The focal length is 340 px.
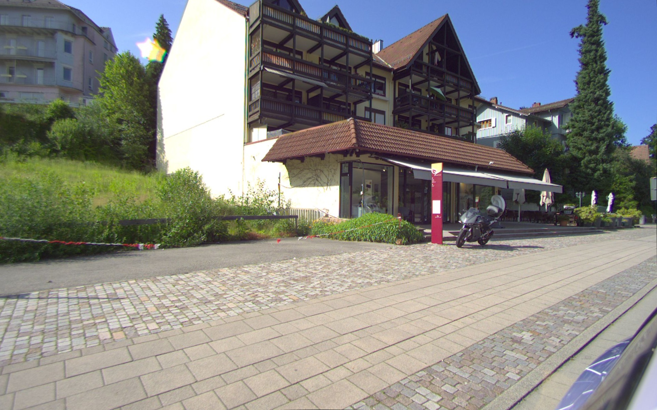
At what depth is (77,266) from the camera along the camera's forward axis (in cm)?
701

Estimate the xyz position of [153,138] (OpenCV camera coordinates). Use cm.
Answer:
(-1723, -605, 3425)

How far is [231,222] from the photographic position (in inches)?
590

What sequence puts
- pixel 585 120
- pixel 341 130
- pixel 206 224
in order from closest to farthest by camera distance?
pixel 206 224 < pixel 341 130 < pixel 585 120

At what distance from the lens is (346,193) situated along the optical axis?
52.8 feet

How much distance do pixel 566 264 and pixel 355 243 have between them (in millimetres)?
5666

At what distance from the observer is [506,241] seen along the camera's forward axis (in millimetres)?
12185

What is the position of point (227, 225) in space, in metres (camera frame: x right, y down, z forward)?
(-3.51, 0.86, 12.35)

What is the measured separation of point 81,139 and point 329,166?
2696cm

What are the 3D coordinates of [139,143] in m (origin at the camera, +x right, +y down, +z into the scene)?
(-19.14, -5.71, 35.12)

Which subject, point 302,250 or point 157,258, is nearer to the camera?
point 157,258

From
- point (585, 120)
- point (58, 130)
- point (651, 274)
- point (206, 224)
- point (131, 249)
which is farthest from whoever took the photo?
point (585, 120)

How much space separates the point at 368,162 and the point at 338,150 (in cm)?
188

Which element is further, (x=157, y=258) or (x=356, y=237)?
(x=356, y=237)

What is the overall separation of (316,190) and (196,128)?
49.4 ft

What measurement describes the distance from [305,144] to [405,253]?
326 inches

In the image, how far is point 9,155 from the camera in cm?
2586

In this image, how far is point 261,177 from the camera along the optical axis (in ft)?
64.8

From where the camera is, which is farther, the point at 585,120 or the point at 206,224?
the point at 585,120

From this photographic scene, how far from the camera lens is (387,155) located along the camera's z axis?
14.3 metres

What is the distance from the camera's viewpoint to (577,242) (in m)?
12.9

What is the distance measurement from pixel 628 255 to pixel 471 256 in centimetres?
527

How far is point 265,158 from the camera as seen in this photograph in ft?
56.8
